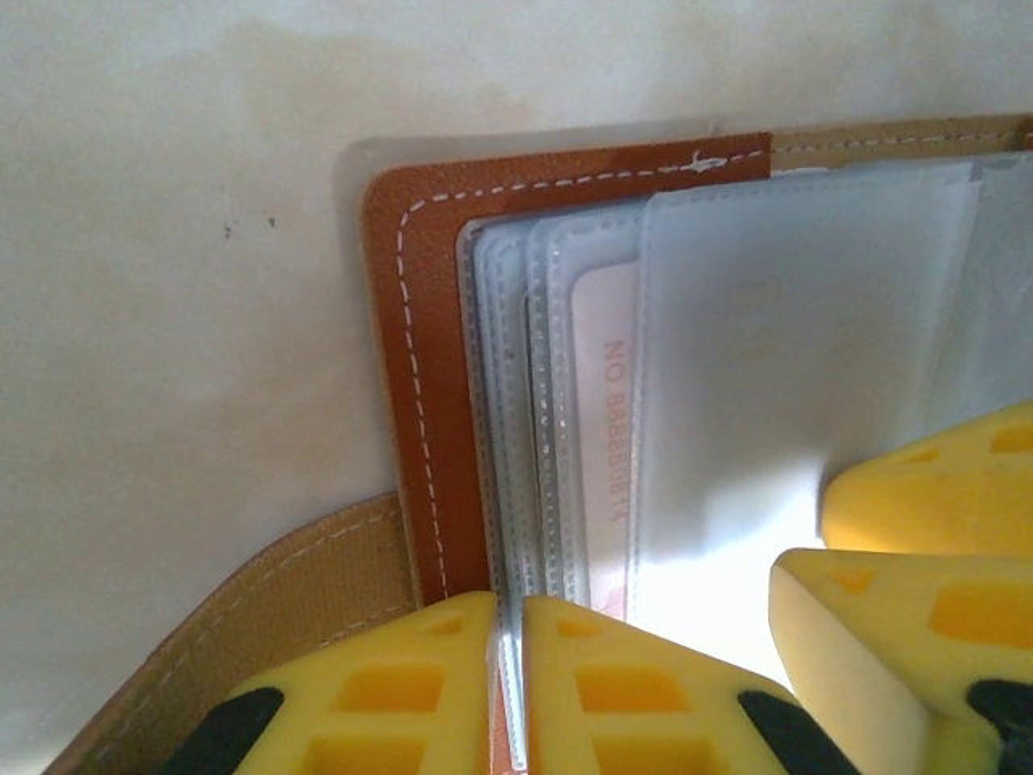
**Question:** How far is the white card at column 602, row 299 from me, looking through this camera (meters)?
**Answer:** 0.081

